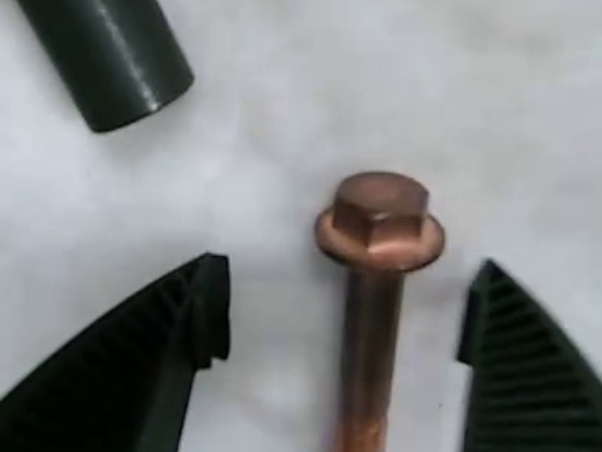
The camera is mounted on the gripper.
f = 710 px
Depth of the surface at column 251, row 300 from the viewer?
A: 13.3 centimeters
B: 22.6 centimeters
A
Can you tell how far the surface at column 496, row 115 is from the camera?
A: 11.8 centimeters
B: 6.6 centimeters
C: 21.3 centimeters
A
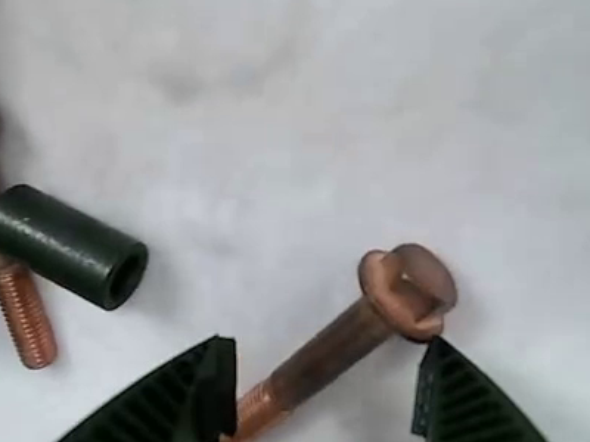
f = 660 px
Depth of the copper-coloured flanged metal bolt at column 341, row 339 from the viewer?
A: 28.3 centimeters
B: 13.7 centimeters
B
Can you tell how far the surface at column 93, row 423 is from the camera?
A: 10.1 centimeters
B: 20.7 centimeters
A
